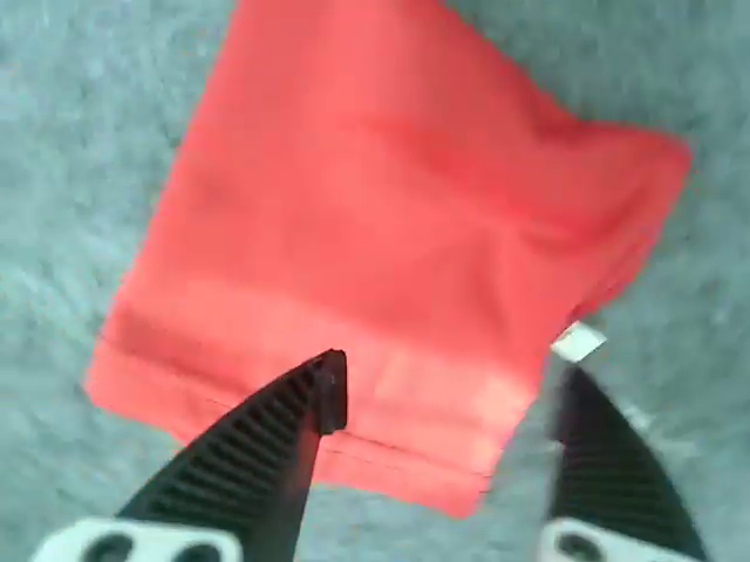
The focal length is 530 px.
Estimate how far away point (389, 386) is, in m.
0.209
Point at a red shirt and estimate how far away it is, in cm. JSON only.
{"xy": [375, 223], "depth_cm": 17.9}
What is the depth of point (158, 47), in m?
0.173
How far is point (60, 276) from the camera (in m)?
0.202
